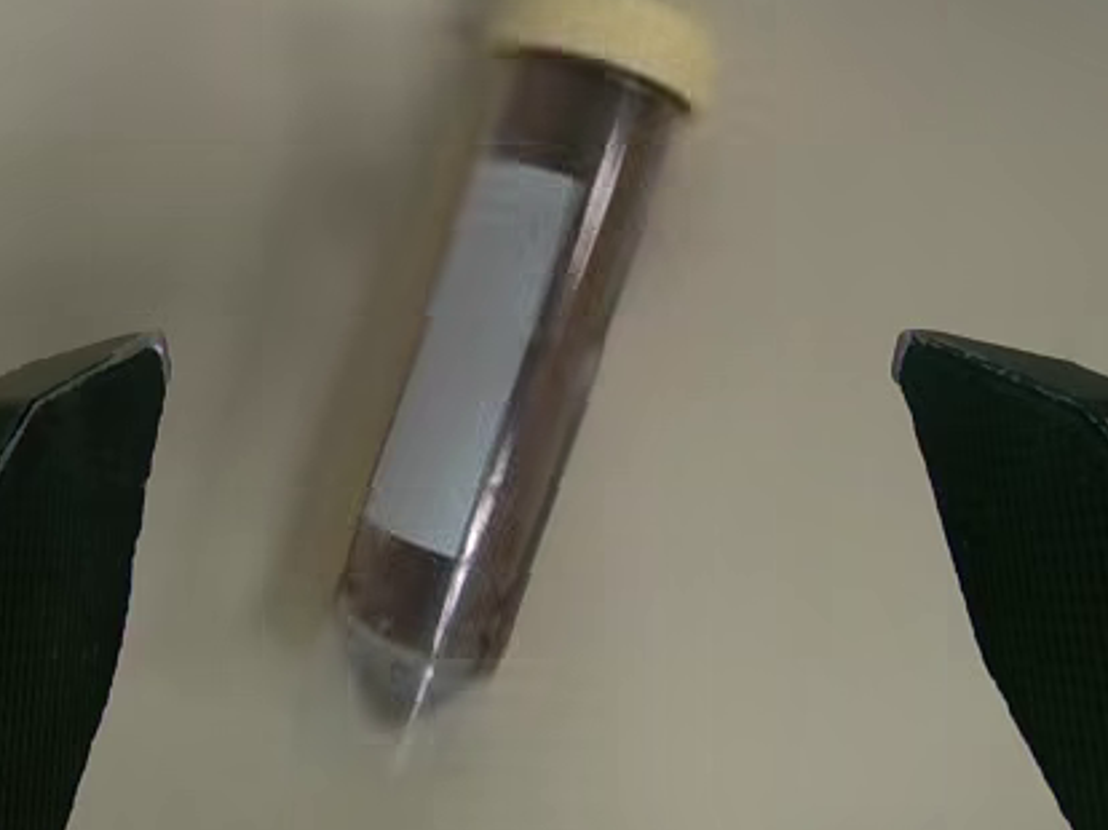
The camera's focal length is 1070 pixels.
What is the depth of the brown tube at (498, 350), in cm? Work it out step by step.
Real span ≈ 2.6 cm
Edges: (426, 326), (593, 382)
Apparent span = √((593 − 426)² + (382 − 326)²) = 176 px
Distance from the camera = focal length × real span ÷ apparent span = 1070 × 2.6 ÷ 176 = 15.8 cm
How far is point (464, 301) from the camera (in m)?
0.15
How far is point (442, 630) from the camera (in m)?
0.15
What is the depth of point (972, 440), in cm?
8.9
